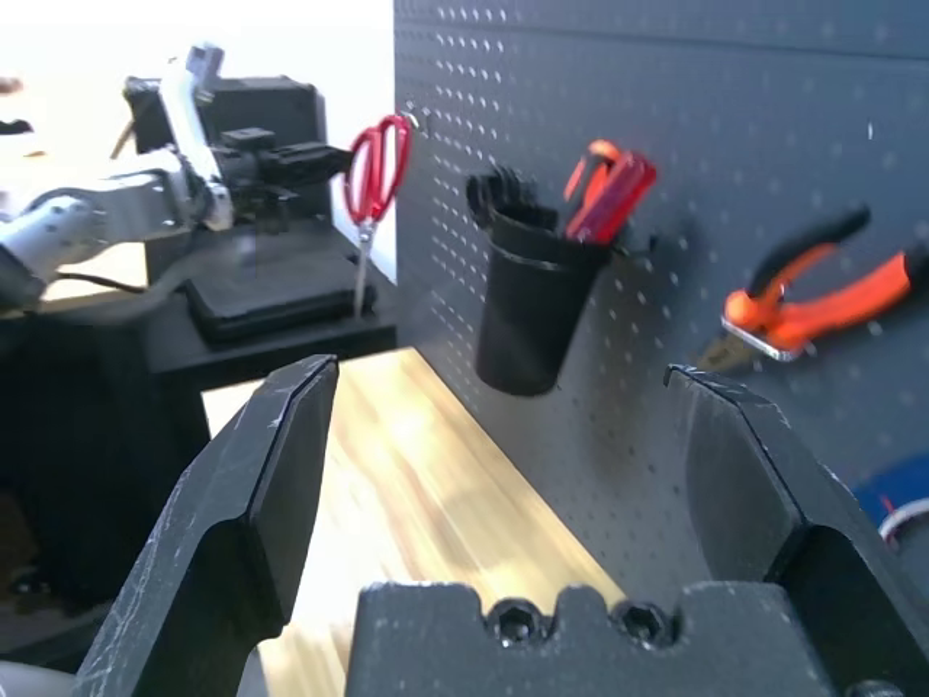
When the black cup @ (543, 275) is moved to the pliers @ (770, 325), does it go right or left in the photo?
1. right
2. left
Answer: 1
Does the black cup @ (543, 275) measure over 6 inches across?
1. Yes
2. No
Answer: 2
